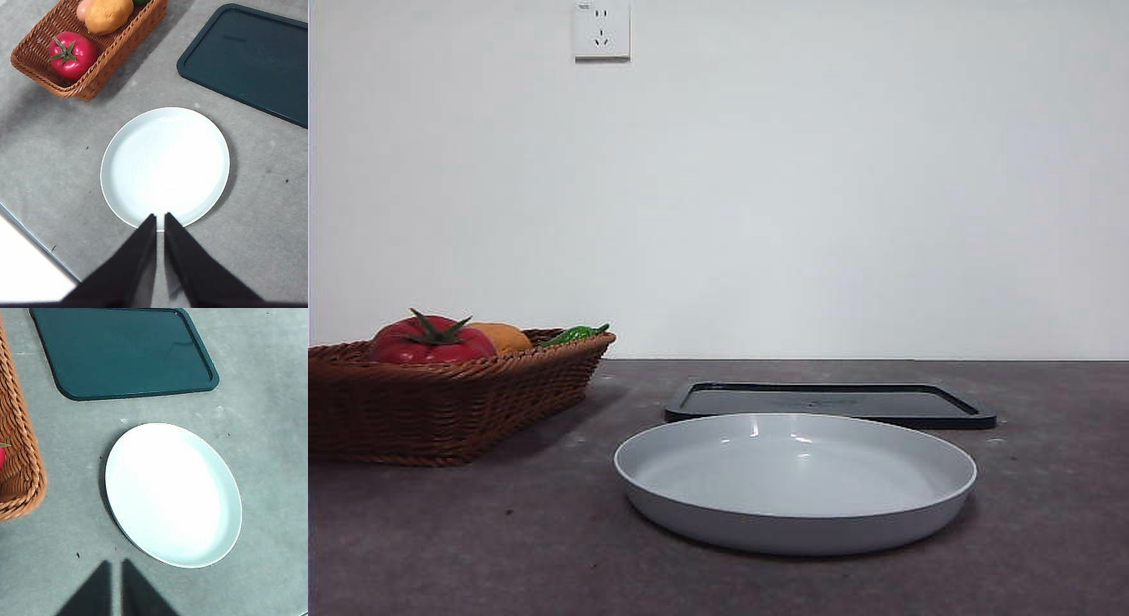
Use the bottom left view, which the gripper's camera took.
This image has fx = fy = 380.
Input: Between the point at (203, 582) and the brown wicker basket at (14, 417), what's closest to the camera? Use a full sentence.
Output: The point at (203, 582) and the brown wicker basket at (14, 417) differ in depth, and the closer of them is the brown wicker basket at (14, 417).
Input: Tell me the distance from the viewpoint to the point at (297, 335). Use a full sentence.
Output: The point at (297, 335) appears at a camera distance of 81.6 centimeters.
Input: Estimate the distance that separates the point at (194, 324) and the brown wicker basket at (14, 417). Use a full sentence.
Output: In the real scene, the point at (194, 324) and the brown wicker basket at (14, 417) are separated by 41.6 centimeters, point to point.
